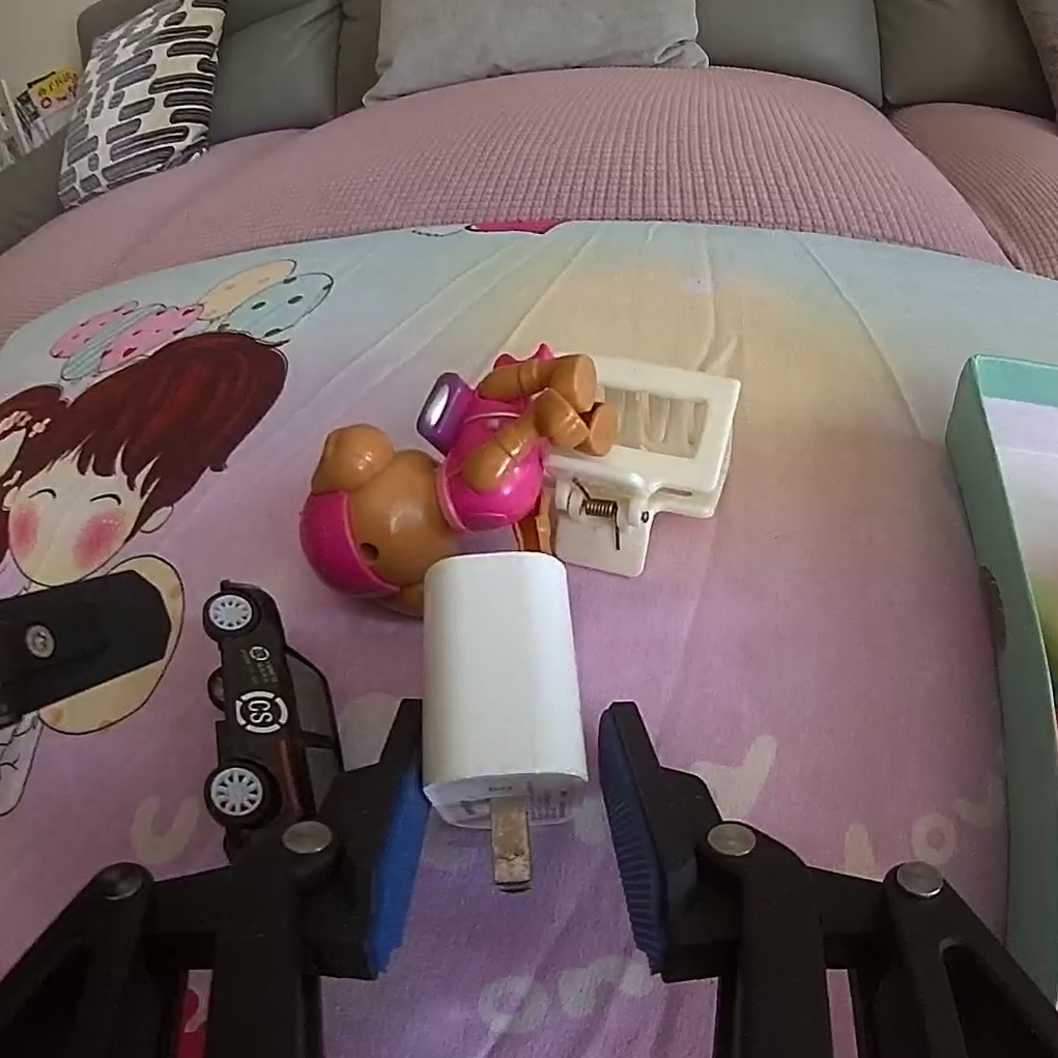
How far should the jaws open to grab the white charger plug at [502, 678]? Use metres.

Close to 0.026m.

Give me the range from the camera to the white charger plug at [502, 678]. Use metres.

Around 0.103m.

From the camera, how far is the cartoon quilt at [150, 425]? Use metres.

It's about 0.230m away.

